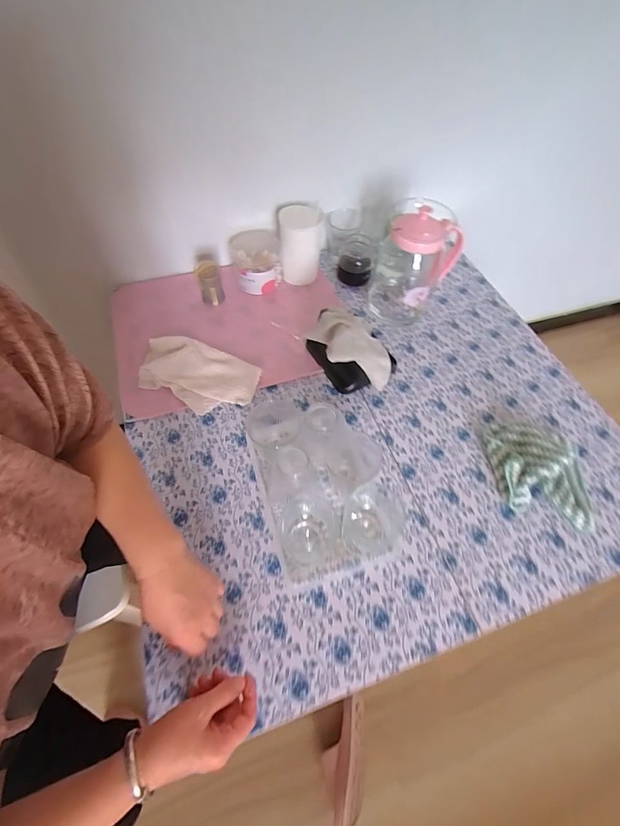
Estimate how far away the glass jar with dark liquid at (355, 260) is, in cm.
74.4
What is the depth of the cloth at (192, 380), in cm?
61.3
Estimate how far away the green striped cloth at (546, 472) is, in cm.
54.2
